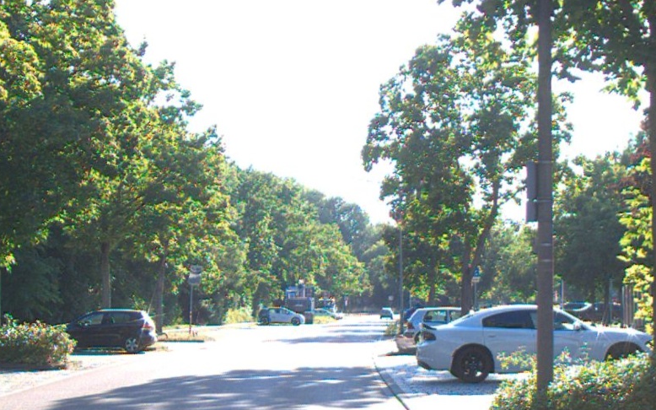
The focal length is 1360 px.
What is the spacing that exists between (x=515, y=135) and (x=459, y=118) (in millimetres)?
4954

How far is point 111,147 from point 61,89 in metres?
2.32

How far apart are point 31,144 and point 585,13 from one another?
22331 mm

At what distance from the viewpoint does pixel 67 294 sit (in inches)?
2807

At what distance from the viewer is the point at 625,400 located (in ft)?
49.8

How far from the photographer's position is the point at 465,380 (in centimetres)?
2846

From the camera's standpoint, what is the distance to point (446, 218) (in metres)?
44.7

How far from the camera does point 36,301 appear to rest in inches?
2598

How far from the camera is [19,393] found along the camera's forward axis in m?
26.1

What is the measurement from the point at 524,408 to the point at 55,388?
14244mm

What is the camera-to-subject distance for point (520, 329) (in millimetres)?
27754

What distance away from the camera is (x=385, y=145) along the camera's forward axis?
44500mm

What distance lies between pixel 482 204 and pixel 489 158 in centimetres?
292

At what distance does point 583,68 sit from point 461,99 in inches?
1099

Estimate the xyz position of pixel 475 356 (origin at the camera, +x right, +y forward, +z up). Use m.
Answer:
(3.03, 27.82, -2.95)

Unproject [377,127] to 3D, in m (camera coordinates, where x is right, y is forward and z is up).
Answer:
(1.59, 44.87, 2.39)

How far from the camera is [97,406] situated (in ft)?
72.2

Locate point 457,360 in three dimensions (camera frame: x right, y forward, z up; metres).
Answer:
(2.66, 27.95, -3.05)
